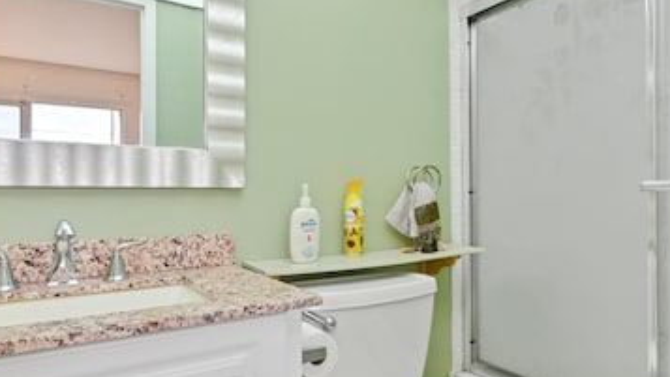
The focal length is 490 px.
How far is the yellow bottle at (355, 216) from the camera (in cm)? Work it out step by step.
Endpoints: (354, 179), (353, 254)
Physical span ~ 23.4 cm
Span in the image = sqrt((354 - 353)**2 + (254 - 179)**2) = 75 px
Depth = focal length * physical span / span in the image = 490 * 23.4 / 75 = 152.9 cm
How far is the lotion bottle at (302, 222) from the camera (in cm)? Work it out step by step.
Endpoints: (304, 183), (304, 262)
Physical span ~ 22.5 cm
Span in the image = 262 - 183 = 79 px
Depth = focal length * physical span / span in the image = 490 * 22.5 / 79 = 139.6 cm
